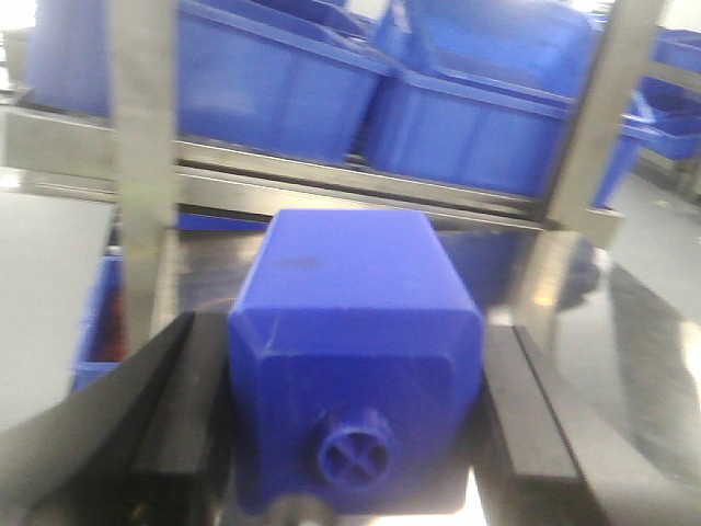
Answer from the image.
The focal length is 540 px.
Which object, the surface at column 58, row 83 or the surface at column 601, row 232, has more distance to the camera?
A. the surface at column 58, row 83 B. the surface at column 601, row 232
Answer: B
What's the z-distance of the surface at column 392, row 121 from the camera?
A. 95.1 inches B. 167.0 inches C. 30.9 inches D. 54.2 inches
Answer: C
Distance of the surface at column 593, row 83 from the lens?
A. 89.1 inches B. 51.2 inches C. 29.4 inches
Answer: C
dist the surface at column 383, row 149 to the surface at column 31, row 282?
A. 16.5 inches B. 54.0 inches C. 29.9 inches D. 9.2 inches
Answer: B
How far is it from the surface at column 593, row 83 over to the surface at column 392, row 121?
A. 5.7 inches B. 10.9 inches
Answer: B
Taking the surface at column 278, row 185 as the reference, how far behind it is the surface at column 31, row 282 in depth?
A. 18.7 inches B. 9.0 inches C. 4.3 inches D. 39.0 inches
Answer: D
